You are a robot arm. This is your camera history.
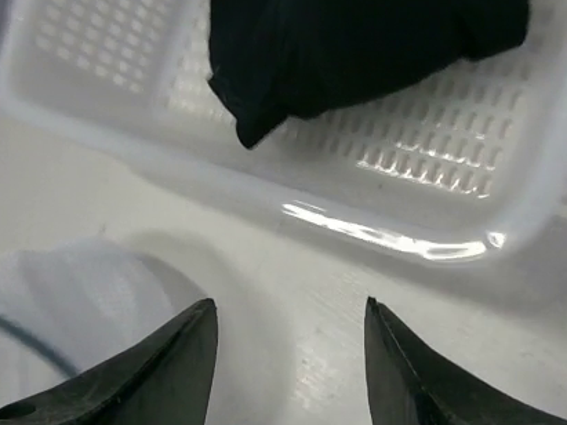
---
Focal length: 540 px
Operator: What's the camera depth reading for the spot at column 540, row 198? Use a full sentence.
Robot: The range from the camera to the spot at column 540, row 198 is 17.0 cm.
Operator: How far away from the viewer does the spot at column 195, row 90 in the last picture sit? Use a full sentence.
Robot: Measured from the camera, the spot at column 195, row 90 in the last picture is 39.8 cm away.
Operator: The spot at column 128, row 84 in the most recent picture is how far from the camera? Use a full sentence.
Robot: The spot at column 128, row 84 in the most recent picture has a depth from the camera of 40.8 cm.
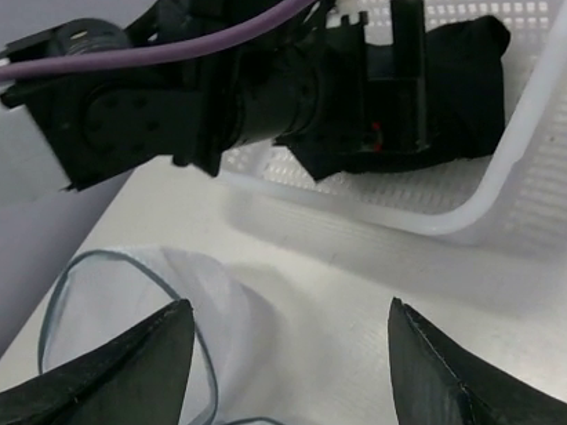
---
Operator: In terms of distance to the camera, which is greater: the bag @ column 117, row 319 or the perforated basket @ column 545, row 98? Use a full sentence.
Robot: As for the bag @ column 117, row 319 and the perforated basket @ column 545, row 98, the farther away is the bag.
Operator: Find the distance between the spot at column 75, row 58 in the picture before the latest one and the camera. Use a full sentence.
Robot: The spot at column 75, row 58 in the picture before the latest one is at a depth of 37.8 cm.
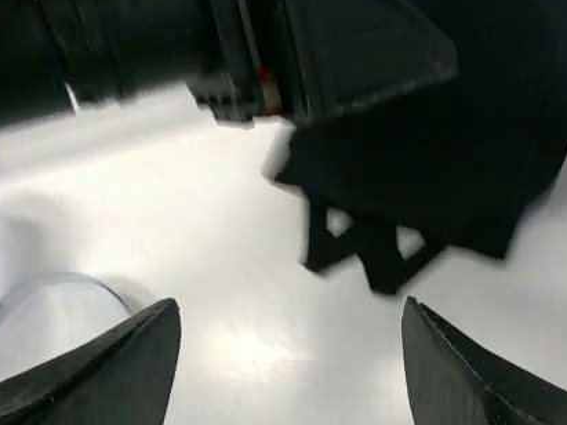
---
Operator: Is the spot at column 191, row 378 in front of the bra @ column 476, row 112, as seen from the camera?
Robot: nope
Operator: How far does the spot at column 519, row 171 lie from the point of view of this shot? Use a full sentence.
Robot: From the lens, the spot at column 519, row 171 is about 28.5 cm away.
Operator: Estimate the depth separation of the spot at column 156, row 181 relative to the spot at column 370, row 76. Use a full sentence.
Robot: The additional distance from the camera to the spot at column 156, row 181, beyond the spot at column 370, row 76, is 28.2 cm.
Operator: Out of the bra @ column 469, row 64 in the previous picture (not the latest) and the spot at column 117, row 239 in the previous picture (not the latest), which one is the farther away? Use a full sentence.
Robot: From the camera's viewpoint, the farther of the bra @ column 469, row 64 in the previous picture (not the latest) and the spot at column 117, row 239 in the previous picture (not the latest) is the spot at column 117, row 239 in the previous picture (not the latest).
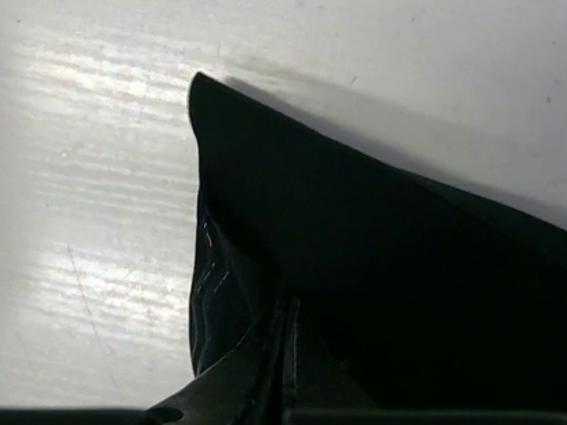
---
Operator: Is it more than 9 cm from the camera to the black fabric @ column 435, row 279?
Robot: yep
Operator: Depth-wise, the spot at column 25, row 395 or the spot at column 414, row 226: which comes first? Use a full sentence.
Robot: Of the spot at column 414, row 226 and the spot at column 25, row 395, the one nearer the lens is the spot at column 414, row 226.
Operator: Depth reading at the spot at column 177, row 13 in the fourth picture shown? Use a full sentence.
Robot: The camera depth at the spot at column 177, row 13 in the fourth picture shown is 15.3 cm.
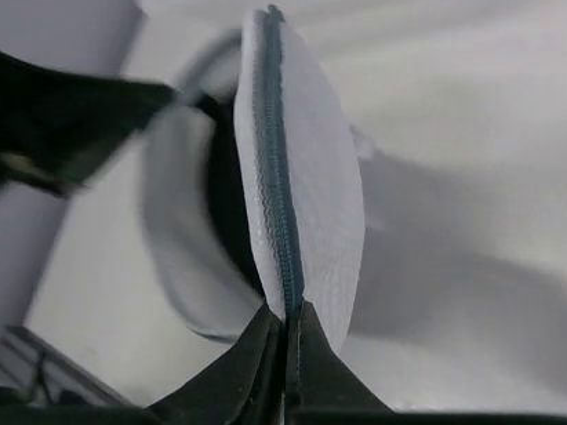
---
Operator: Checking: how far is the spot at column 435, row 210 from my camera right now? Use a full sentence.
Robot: The range from the camera to the spot at column 435, row 210 is 39.5 cm.
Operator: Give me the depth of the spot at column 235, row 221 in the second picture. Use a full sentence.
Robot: The spot at column 235, row 221 in the second picture is at a depth of 59.1 cm.
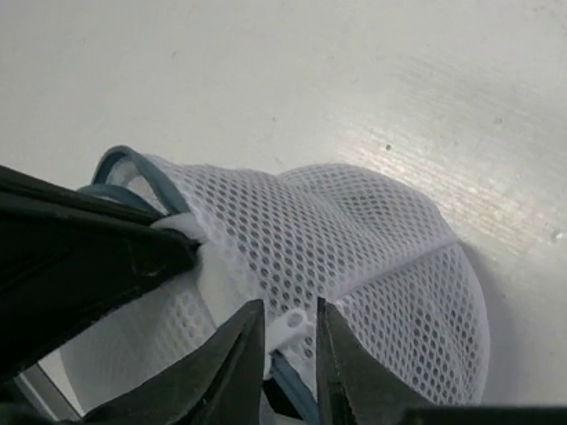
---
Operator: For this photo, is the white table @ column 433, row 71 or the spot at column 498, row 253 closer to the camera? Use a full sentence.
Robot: Of the white table @ column 433, row 71 and the spot at column 498, row 253, the shallower in depth is the spot at column 498, row 253.
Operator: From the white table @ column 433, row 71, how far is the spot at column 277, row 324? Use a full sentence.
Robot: As the crow flies, the white table @ column 433, row 71 to the spot at column 277, row 324 is 21.8 cm.
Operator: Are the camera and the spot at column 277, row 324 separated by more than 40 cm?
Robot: nope
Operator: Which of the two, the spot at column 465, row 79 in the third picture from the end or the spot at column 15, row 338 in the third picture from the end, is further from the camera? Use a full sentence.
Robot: Out of the spot at column 465, row 79 in the third picture from the end and the spot at column 15, row 338 in the third picture from the end, the one further from the camera is the spot at column 15, row 338 in the third picture from the end.
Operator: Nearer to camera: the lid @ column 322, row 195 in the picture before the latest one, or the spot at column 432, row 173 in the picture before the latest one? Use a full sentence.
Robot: Comparing how far the lid @ column 322, row 195 in the picture before the latest one and the spot at column 432, row 173 in the picture before the latest one are from the camera, the nearer is the lid @ column 322, row 195 in the picture before the latest one.
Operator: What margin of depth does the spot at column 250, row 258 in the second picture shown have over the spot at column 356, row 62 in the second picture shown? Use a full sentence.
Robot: The depth gap between the spot at column 356, row 62 in the second picture shown and the farther spot at column 250, row 258 in the second picture shown is 20.5 cm.
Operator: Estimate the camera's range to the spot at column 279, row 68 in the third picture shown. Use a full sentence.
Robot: The z-distance from the camera to the spot at column 279, row 68 in the third picture shown is 20.9 cm.
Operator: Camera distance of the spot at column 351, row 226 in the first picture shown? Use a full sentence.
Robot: The picture puts the spot at column 351, row 226 in the first picture shown at a depth of 20.0 cm.
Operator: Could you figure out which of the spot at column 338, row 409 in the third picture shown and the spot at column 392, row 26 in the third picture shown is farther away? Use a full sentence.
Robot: Of the spot at column 338, row 409 in the third picture shown and the spot at column 392, row 26 in the third picture shown, the more remote from the camera is the spot at column 338, row 409 in the third picture shown.
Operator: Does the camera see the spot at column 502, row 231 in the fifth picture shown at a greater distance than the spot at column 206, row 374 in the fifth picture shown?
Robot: yep
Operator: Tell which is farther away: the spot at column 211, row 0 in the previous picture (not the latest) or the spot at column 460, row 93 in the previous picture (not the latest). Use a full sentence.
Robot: Checking the spot at column 211, row 0 in the previous picture (not the latest) against the spot at column 460, row 93 in the previous picture (not the latest), the farther from the camera turns out to be the spot at column 211, row 0 in the previous picture (not the latest).
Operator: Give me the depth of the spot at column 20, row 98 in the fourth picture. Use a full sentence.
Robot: In camera coordinates, the spot at column 20, row 98 in the fourth picture has a depth of 16.7 cm.
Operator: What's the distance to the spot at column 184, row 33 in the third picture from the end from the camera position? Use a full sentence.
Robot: Relative to the camera, the spot at column 184, row 33 in the third picture from the end sits at a depth of 15.4 cm.
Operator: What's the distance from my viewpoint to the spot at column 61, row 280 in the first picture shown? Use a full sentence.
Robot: Along the camera's viewing axis, the spot at column 61, row 280 in the first picture shown is 29.6 cm out.
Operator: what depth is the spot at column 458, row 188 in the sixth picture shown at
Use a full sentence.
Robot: Seen from the camera, the spot at column 458, row 188 in the sixth picture shown lies at a depth of 29.8 cm.
